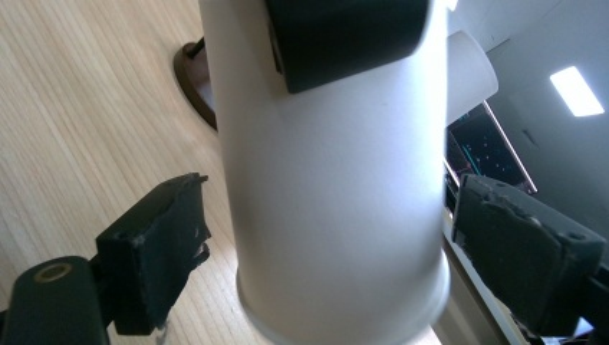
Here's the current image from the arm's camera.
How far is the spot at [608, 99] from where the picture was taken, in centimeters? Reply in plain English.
The depth of the spot at [608, 99] is 262.2 cm.
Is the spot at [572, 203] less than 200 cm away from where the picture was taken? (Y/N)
N.
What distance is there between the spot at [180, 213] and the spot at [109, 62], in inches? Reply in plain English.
The distance separating the spot at [180, 213] and the spot at [109, 62] is roughly 7.0 in.
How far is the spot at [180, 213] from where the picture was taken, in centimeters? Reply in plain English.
In this image, the depth of the spot at [180, 213] is roughly 7.5 cm.
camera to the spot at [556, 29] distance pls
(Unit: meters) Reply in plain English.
Along the camera's viewing axis, the spot at [556, 29] is 2.619 m out.
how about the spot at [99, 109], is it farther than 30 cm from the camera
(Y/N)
N.
